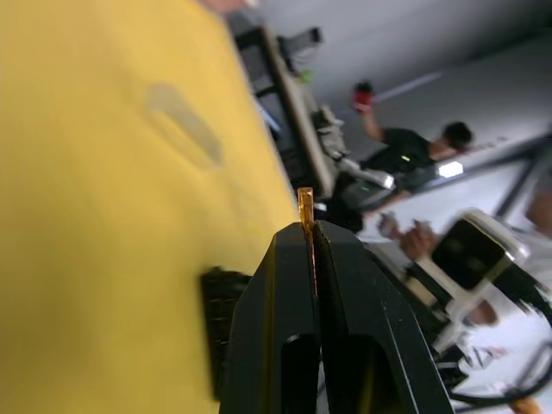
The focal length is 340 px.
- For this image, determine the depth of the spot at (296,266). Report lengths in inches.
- The spot at (296,266) lies at roughly 2.8 in from the camera.
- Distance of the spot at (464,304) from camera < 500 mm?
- Yes
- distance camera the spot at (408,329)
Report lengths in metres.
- Seen from the camera, the spot at (408,329) lies at a depth of 0.061 m.
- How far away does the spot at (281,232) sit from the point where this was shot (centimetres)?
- The depth of the spot at (281,232) is 8.7 cm.
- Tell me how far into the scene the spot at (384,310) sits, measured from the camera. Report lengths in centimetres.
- The camera is separated from the spot at (384,310) by 6.2 cm.
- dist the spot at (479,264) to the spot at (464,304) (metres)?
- The actual distance between the spot at (479,264) and the spot at (464,304) is close to 0.035 m.
